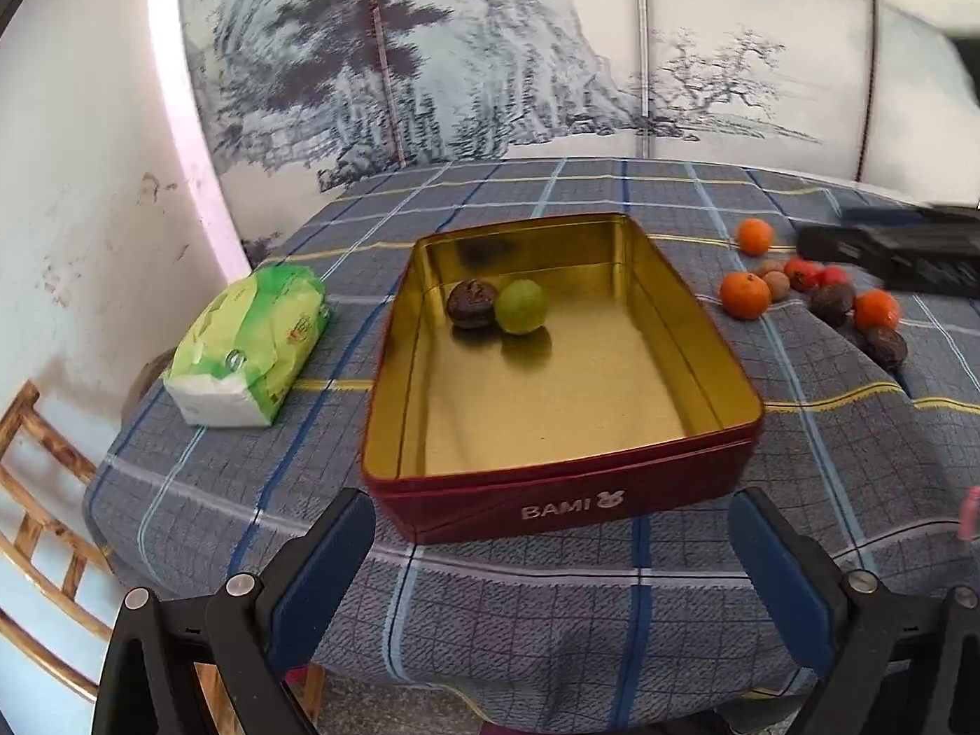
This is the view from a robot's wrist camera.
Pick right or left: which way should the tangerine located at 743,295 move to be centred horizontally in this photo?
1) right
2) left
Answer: 2
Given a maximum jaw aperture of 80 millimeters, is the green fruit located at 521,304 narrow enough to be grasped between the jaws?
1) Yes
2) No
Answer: 1
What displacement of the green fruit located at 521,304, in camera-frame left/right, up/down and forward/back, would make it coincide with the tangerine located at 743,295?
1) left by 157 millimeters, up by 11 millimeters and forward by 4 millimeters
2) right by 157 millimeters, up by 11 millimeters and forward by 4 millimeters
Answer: 2
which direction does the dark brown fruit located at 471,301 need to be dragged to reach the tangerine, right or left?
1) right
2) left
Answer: 1
